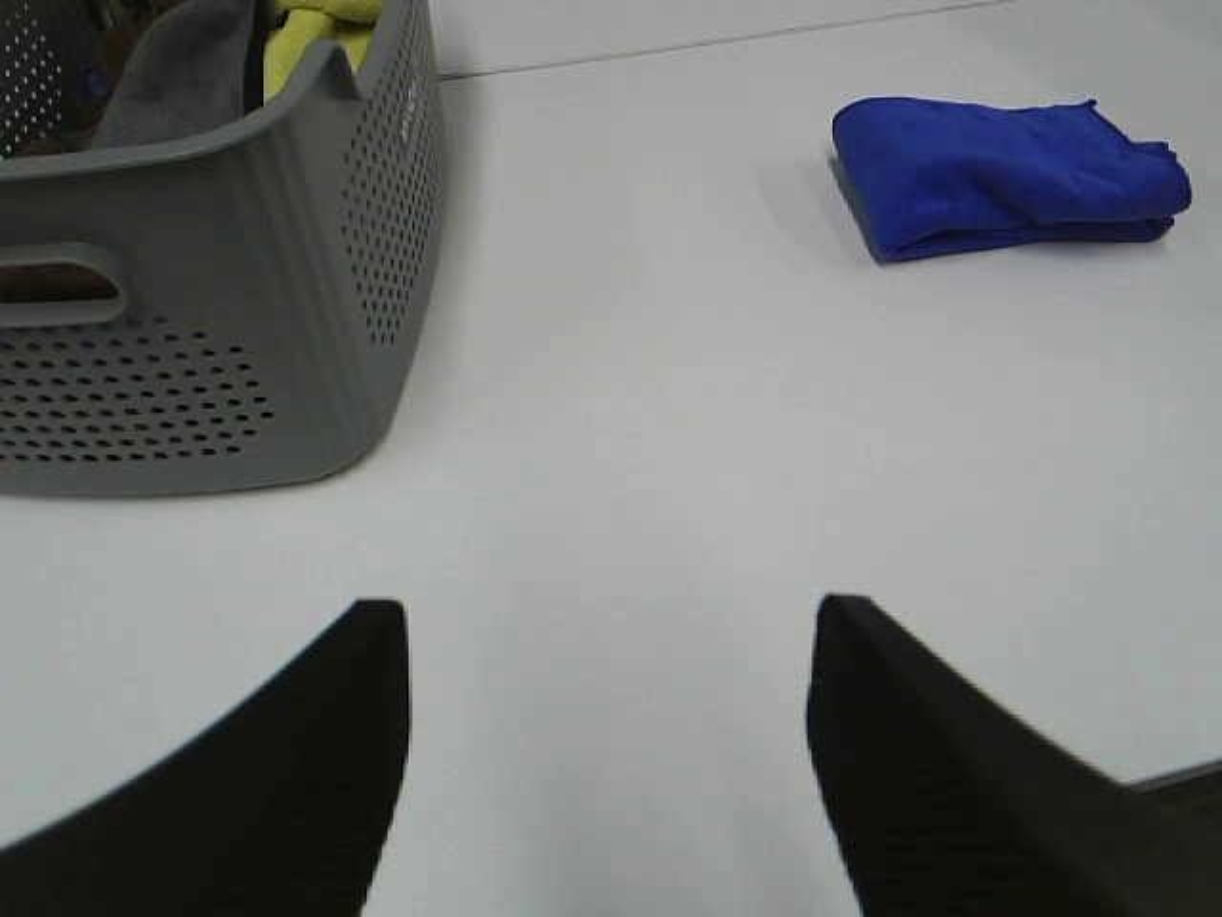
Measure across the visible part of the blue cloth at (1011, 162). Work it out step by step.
Physical size ≈ 8.1 cm
Edge pixels: (1007, 110), (1018, 244)
Size in the image = sqrt((1018 - 1007)^2 + (244 - 110)^2) = 134 px
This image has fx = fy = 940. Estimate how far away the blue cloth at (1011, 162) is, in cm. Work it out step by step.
Depth = focal length * physical size / size in the image = 940 * 8.1 / 134 = 56.8 cm
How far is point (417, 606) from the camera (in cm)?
41.1
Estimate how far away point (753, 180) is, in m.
0.606
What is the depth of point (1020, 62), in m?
0.688
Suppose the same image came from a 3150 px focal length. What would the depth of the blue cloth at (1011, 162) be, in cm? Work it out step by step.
Depth = focal length * physical size / size in the image = 3150 * 8.1 / 134 = 190.4 cm
